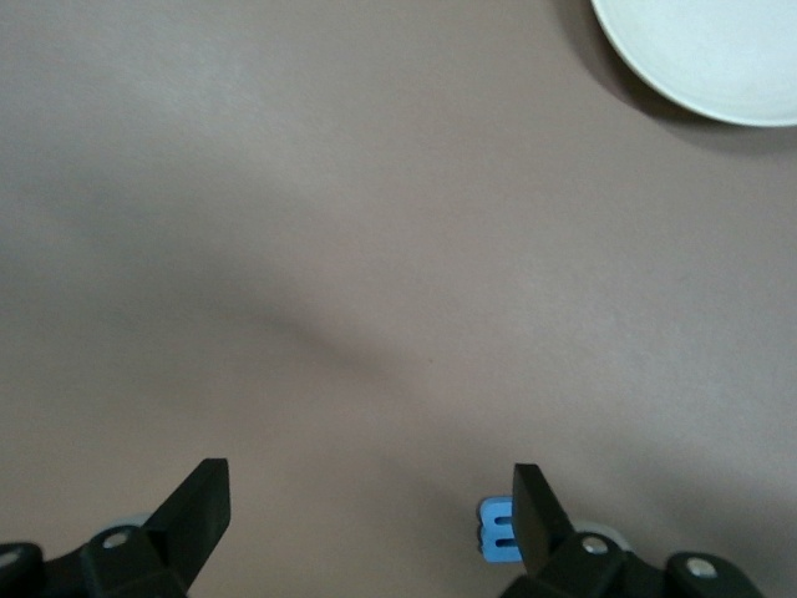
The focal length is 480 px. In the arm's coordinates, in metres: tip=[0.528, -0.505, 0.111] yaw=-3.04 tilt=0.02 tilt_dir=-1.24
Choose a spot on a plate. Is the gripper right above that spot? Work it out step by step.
Plate: at (720, 56)
Going straight down, the gripper lands at: (386, 397)
Gap right in the picture ≈ 0.182 m
Gap up in the picture ≈ 0.182 m
Picture right, in the arm's axes = (cos(yaw), sin(yaw)) = (cos(-3.04), sin(-3.04)) = (-0.995, -0.101)
Picture up, in the arm's axes = (-sin(yaw), cos(yaw)) = (0.101, -0.995)
Move = gap right · picture right + gap up · picture up = 0.182 · (-0.995, -0.101) + 0.182 · (0.101, -0.995) = (-0.163, -0.199) m
New position = tip + move = (0.528, -0.505) + (-0.163, -0.199) = (0.365, -0.704) m
Length of the move = √((-0.163)² + (-0.199)²) = 0.257 m
Lined up (within 0.02 m)? 0.257 ≥ 0.02, so no
